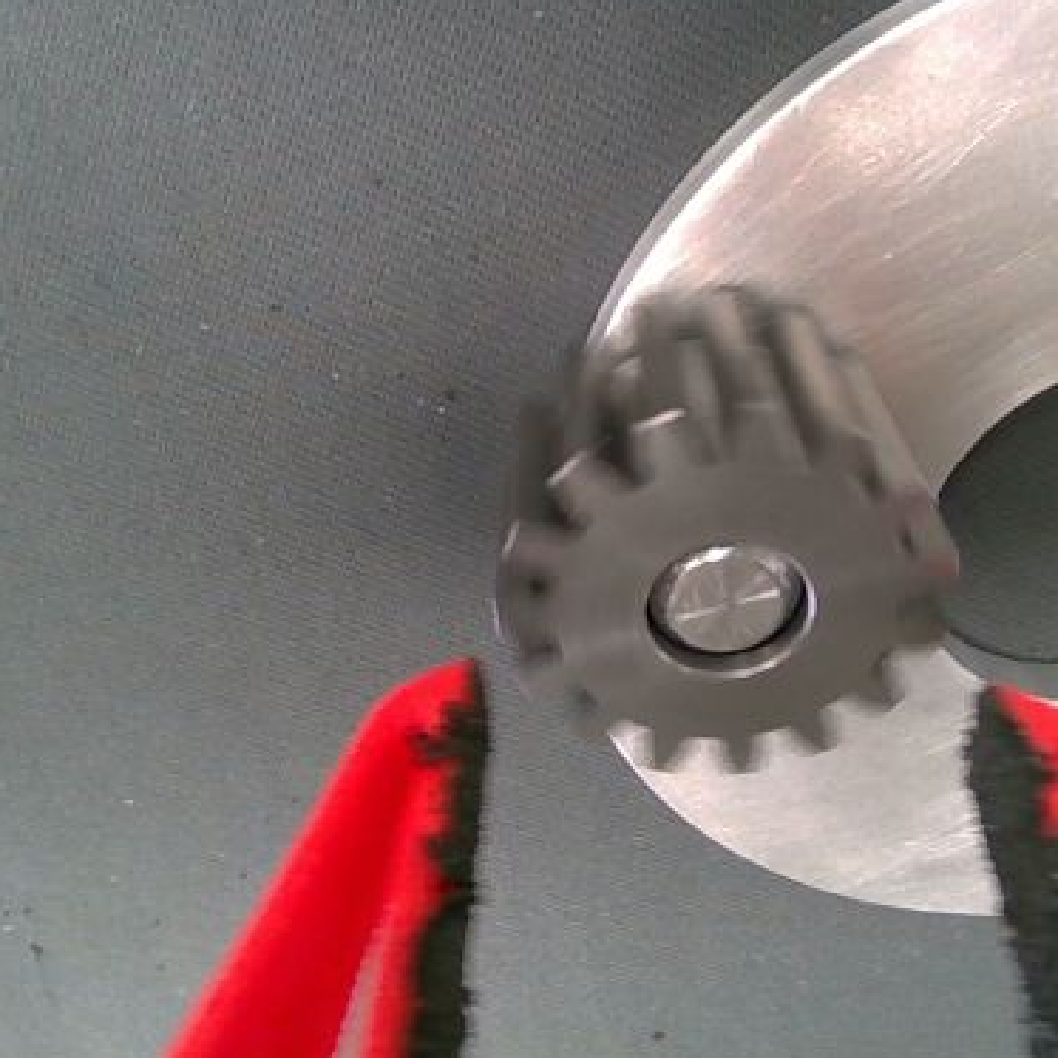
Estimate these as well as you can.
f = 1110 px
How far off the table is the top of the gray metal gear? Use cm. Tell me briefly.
Its top is 3.5 cm up.
